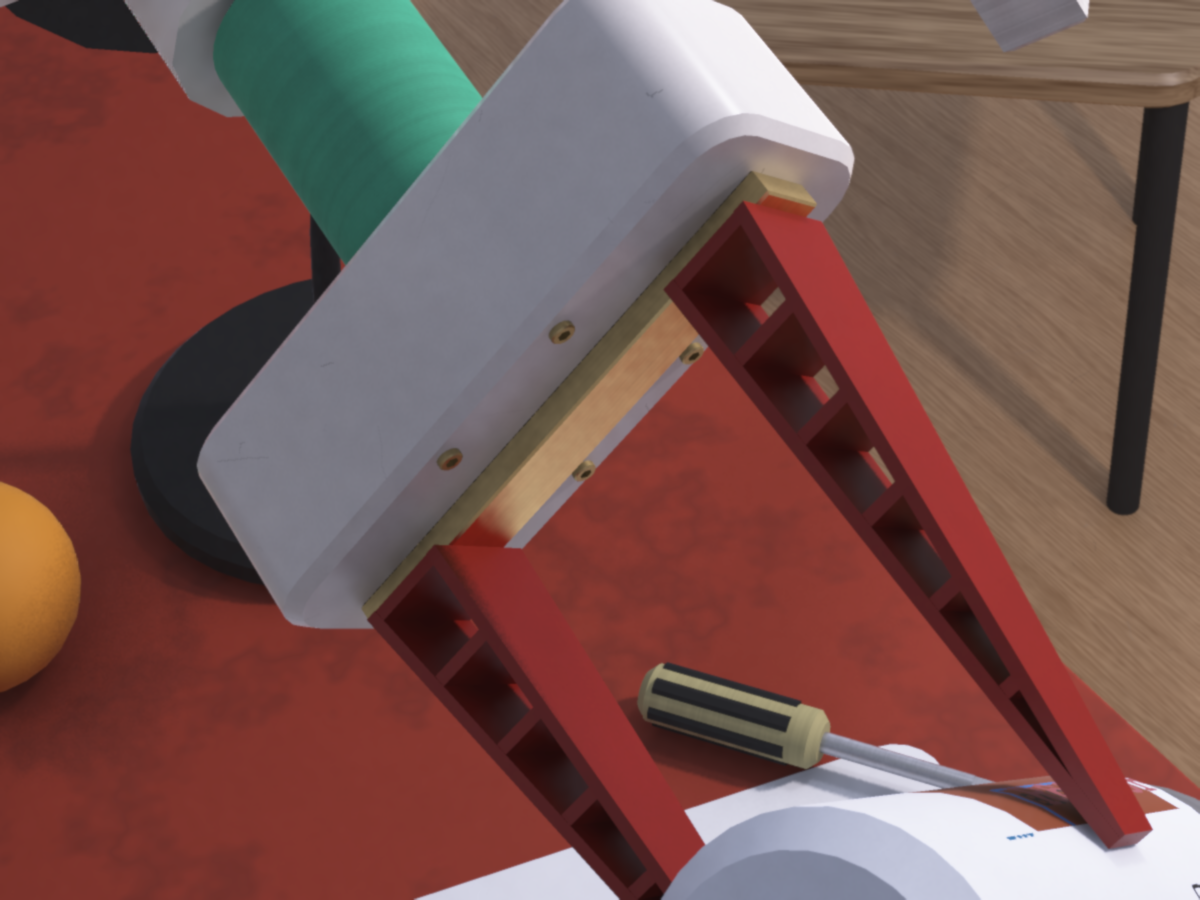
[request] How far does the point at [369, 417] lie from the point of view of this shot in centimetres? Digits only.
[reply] 44.4
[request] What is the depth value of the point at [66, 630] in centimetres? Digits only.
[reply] 78.9
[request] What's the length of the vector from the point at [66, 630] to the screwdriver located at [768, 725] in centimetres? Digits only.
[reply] 23.6
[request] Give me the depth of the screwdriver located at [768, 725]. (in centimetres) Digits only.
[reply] 74.6
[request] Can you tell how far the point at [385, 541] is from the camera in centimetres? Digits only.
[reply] 45.4
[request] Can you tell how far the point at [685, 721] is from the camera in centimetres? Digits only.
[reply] 75.6
